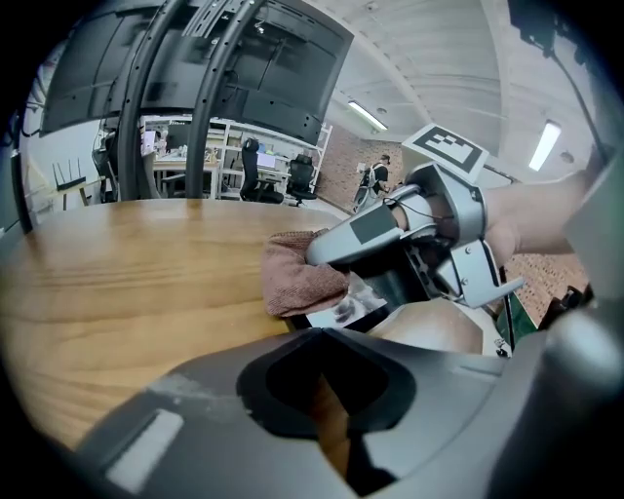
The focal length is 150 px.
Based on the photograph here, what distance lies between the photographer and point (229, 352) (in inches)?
2.50

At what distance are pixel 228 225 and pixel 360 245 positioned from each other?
0.253 m

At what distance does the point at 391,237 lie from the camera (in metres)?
0.097

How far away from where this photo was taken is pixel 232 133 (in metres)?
2.340

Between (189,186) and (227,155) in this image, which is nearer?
(189,186)

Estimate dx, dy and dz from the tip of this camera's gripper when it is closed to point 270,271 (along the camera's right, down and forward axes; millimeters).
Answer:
(-46, -38, 13)

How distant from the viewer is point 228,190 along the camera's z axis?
2.687 meters

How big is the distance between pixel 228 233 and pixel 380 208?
0.237 m

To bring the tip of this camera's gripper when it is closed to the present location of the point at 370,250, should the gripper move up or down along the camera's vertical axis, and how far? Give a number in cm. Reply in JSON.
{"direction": "up", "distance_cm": 5.5}

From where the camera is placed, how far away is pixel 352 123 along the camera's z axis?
307.6 cm

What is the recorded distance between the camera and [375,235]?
10.1 centimetres

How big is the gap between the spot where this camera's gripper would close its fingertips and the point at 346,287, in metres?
0.032

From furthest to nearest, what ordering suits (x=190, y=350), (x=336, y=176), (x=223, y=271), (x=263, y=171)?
(x=336, y=176) → (x=263, y=171) → (x=223, y=271) → (x=190, y=350)

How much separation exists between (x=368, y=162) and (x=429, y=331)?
4433mm

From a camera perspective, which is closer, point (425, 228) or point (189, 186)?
point (425, 228)

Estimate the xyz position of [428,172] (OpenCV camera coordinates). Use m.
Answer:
(0.082, -0.059, 0.083)

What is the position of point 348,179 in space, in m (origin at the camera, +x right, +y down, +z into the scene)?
(0.992, -2.182, 4.051)

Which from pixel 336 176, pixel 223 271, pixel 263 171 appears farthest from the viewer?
pixel 336 176

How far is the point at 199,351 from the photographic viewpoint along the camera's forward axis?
81 mm

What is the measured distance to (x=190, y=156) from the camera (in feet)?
0.904

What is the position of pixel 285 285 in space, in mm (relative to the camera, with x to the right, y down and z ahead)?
(-24, 25, 114)

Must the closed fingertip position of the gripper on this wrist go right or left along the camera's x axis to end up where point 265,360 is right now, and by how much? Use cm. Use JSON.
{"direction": "left", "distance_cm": 3.1}

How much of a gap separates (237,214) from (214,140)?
9.798 ft

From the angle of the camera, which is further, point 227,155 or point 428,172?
point 227,155

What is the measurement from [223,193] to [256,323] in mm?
3210

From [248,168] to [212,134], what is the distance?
1.424 m

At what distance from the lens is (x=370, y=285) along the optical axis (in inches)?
5.69
